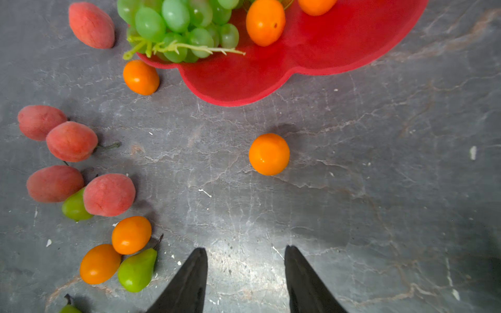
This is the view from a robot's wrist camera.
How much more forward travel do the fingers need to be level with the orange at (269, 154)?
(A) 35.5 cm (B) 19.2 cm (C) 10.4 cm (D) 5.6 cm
D
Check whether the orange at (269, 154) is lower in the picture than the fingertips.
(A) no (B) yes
A
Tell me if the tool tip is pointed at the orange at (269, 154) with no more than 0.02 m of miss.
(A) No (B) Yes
A
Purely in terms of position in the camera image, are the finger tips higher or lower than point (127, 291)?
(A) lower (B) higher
B
